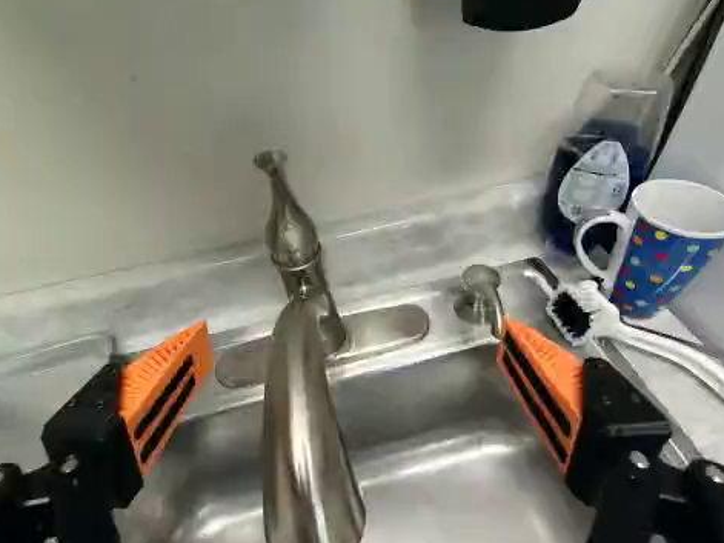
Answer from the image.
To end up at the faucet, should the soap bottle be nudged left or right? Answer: Left.
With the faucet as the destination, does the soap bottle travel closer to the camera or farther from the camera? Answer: Closer.
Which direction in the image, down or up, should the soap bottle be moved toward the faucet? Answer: Down.
